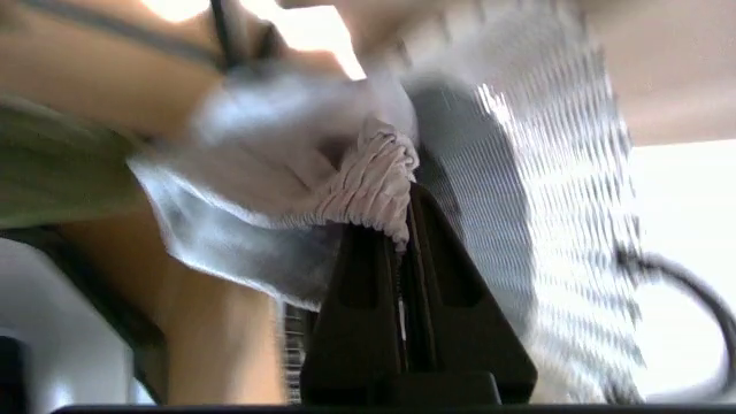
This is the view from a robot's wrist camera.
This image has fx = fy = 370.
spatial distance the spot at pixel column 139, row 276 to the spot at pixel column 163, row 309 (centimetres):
7.0
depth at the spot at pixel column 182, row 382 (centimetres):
65.1
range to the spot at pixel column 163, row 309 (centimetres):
63.4
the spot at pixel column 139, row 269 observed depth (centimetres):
61.6
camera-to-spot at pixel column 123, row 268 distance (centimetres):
60.9
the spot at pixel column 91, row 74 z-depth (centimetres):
56.7
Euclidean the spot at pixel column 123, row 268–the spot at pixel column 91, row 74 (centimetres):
31.0
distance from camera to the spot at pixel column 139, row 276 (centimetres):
61.7
